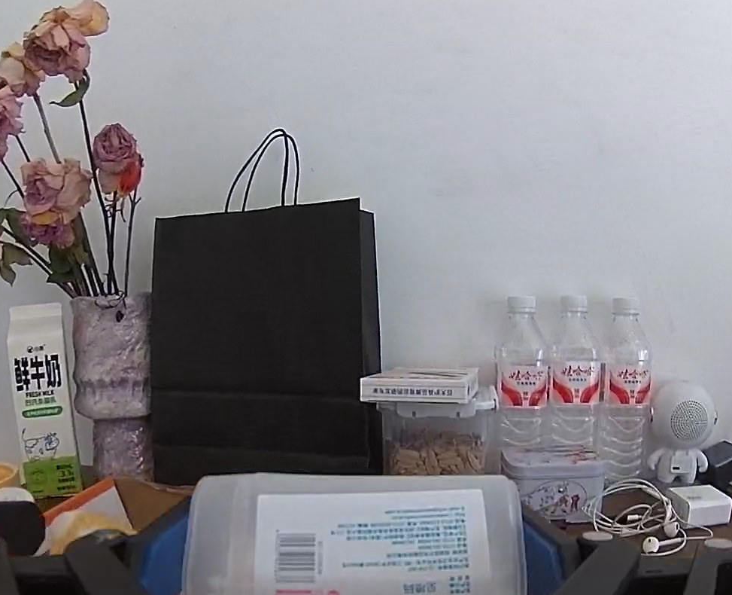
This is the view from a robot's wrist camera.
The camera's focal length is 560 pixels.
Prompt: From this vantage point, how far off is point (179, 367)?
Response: Roughly 61.0 cm.

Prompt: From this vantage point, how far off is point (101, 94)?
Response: Roughly 75.7 cm.

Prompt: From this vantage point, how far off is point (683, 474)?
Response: Roughly 56.4 cm.

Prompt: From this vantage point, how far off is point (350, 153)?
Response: Roughly 69.2 cm.

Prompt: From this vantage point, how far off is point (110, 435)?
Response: Roughly 62.5 cm.

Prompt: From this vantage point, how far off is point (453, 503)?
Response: Roughly 10.7 cm.

